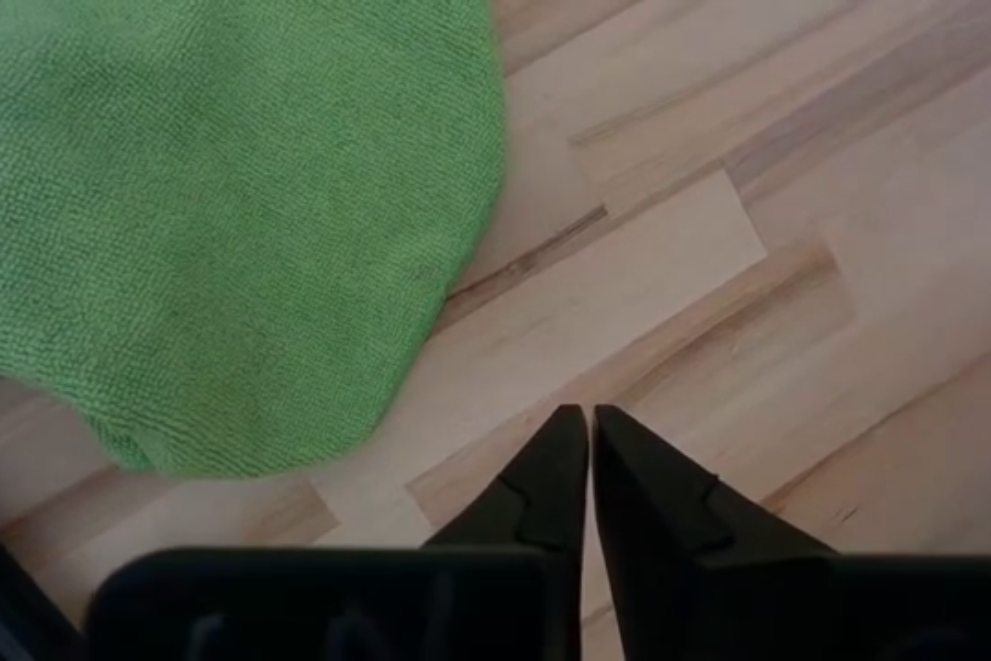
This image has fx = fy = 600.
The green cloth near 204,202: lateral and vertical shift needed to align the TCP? 122 millimetres to the left and 30 millimetres up
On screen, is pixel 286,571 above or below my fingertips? below
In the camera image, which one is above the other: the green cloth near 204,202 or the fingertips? the green cloth near 204,202
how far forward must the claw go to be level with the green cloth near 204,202 103 millimetres
